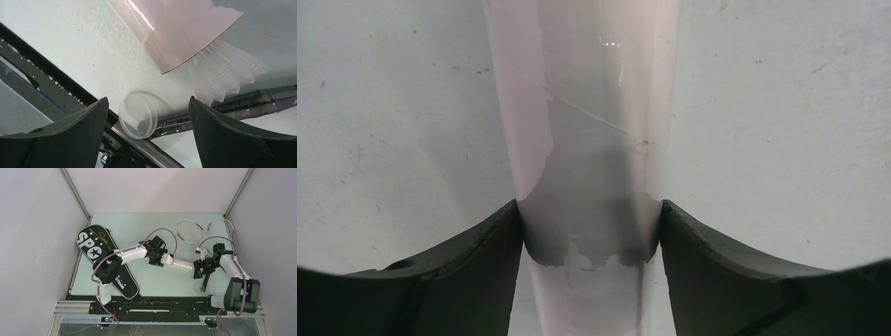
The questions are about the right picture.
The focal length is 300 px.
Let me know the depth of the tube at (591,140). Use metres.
0.109 metres
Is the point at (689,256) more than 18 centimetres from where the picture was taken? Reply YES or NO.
NO
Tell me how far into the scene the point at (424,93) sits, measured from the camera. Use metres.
0.183 metres
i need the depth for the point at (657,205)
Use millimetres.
132 millimetres
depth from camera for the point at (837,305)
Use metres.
0.044 metres
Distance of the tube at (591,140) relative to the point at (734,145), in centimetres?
7.4 centimetres
